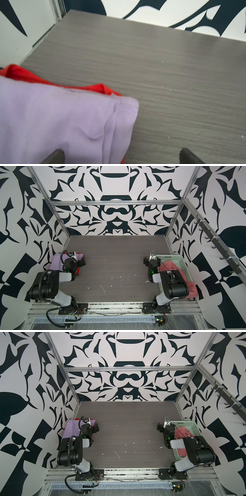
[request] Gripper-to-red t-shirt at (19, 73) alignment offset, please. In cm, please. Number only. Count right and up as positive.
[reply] -16.6, +1.9
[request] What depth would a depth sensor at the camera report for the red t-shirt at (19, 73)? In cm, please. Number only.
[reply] 19.9
